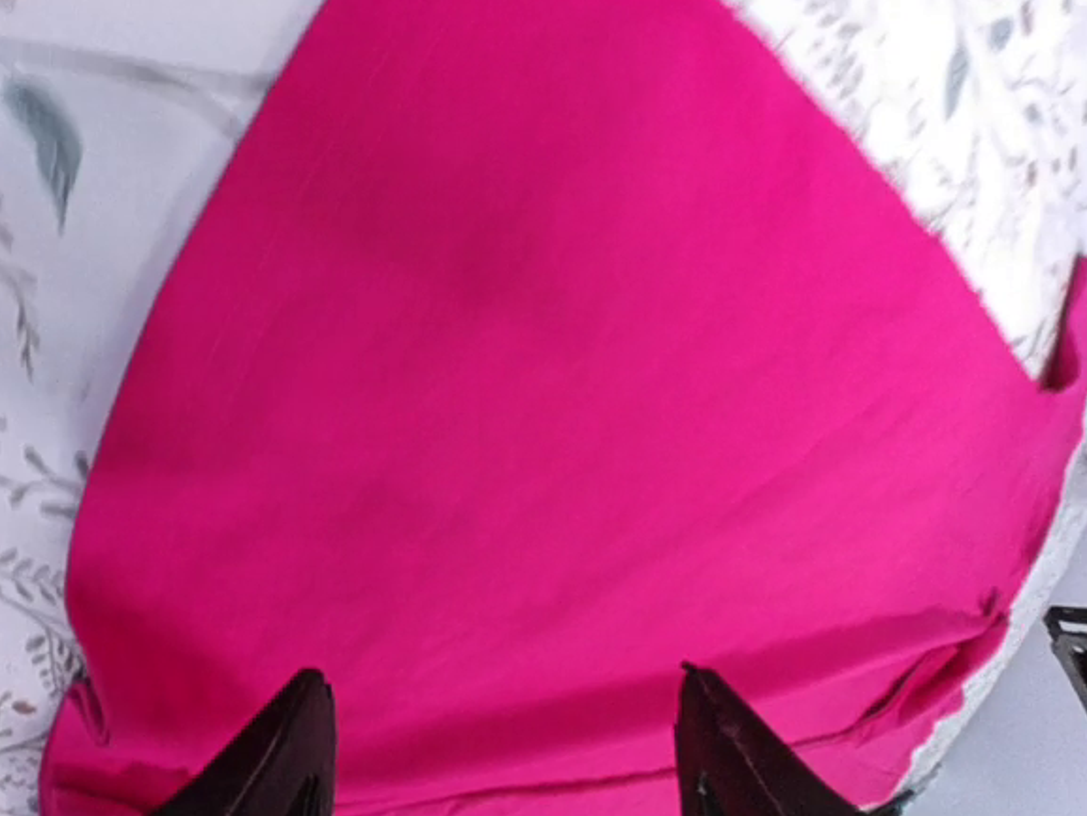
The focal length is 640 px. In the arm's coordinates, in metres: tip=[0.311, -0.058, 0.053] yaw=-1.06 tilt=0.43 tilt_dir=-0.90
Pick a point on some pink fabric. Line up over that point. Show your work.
Pink fabric: at (556, 377)
Where the gripper would land: (404, 524)
Offset right in the image ≈ 0.037 m
Offset up in the image ≈ 0.030 m
Image right, in the arm's axes = (cos(yaw), sin(yaw)) = (cos(-1.06), sin(-1.06)) = (0.489, -0.872)
Image up, in the arm's axes = (-sin(yaw), cos(yaw)) = (0.872, 0.489)
Move = offset right × image right + offset up × image up = 0.037 × (0.489, -0.872) + 0.030 × (0.872, 0.489) = (0.044, -0.018) m
Goal = tip + move = (0.311, -0.058) + (0.044, -0.018) = (0.355, -0.076) m
Distance to move = √(0.044² + (-0.018)²) = 0.048 m
Lined up to begin with (within 0.02 m)? 0.048 ≥ 0.02, so no
